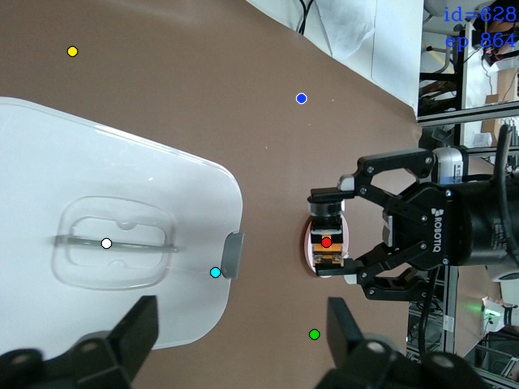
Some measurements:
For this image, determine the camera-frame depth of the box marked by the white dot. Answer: 31.9 cm
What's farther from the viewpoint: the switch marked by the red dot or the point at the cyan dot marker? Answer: The point at the cyan dot marker
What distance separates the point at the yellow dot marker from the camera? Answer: 42.7 cm
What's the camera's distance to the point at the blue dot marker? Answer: 75.1 cm
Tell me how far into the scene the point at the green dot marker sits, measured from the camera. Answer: 81.5 cm
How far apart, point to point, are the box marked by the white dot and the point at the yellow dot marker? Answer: 28.9 cm
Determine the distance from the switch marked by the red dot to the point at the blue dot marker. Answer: 56.6 cm
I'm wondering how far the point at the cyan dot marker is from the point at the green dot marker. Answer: 51.5 cm
